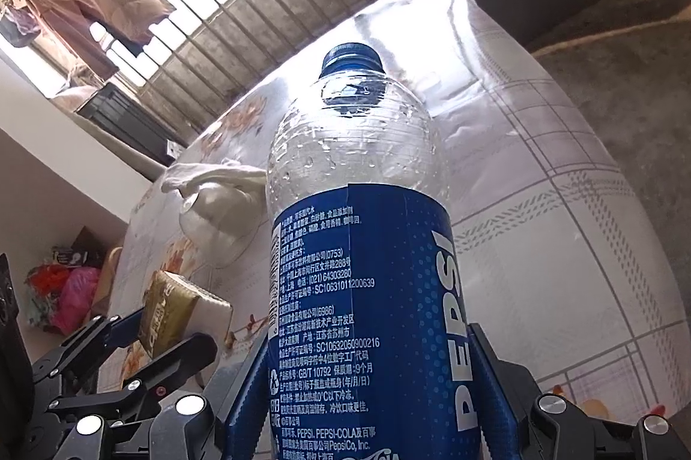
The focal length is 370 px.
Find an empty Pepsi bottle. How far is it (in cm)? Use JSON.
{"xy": [365, 316], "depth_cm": 8.6}
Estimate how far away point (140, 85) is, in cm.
203.5
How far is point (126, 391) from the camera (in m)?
0.133
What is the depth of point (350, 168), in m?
0.103
